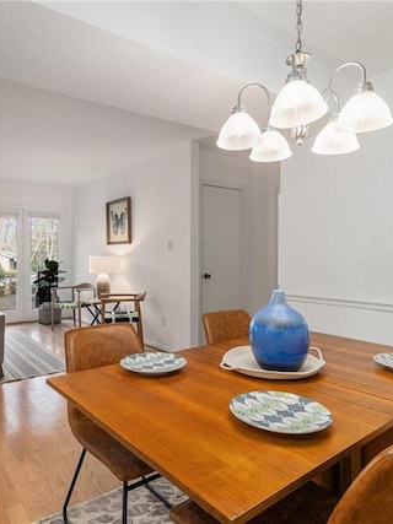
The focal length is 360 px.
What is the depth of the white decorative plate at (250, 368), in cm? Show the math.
Opposite edges: (220, 361), (326, 363)
Physical size ≈ 40.8 cm
Apparent size = √((326 − 220)² + (363 − 361)²) = 106 px
Depth = focal length × physical size ÷ apparent size = 360 × 40.8 ÷ 106 = 138.6 cm
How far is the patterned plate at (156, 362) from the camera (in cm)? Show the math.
Opposite edges: (119, 363), (186, 363)
Physical size ≈ 26.4 cm
Apparent size = 186 − 119 = 67 px
Depth = focal length × physical size ÷ apparent size = 360 × 26.4 ÷ 67 = 141.9 cm
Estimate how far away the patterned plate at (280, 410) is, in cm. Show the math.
Opposite edges: (228, 407), (332, 418)
Physical size ≈ 27.9 cm
Apparent size = √((332 − 228)² + (418 − 407)²) = 105 px
Depth = focal length × physical size ÷ apparent size = 360 × 27.9 ÷ 105 = 95.7 cm
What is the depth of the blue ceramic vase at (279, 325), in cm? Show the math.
Opposite edges: (278, 288), (279, 371)
Physical size ≈ 30.1 cm
Apparent size = √((279 − 278)² + (371 − 288)²) = 83 px
Depth = focal length × physical size ÷ apparent size = 360 × 30.1 ÷ 83 = 130.6 cm
